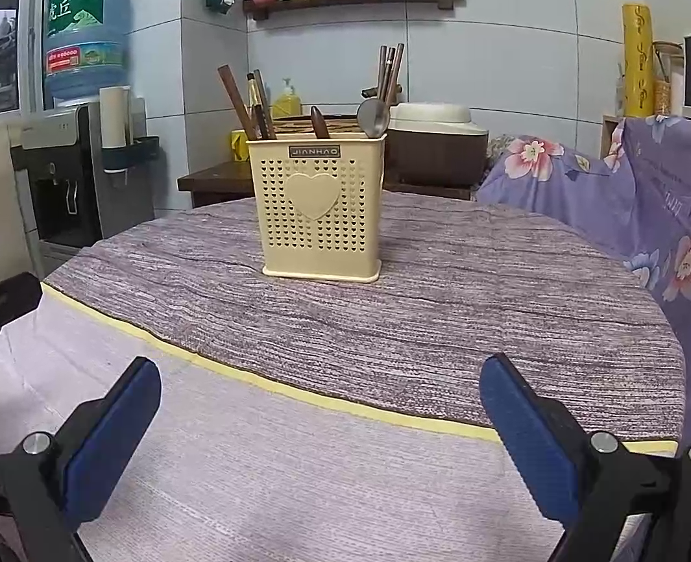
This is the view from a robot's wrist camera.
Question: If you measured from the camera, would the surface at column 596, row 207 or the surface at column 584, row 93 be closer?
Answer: surface at column 596, row 207

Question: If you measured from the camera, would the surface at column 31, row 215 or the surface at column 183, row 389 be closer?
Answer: surface at column 183, row 389

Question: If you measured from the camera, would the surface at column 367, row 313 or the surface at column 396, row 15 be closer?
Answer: surface at column 367, row 313

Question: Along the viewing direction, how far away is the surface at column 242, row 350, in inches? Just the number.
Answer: 12.7

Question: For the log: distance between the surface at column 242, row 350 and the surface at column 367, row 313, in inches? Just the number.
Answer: 4.9

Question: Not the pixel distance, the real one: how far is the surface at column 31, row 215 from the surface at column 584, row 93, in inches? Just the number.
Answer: 74.0

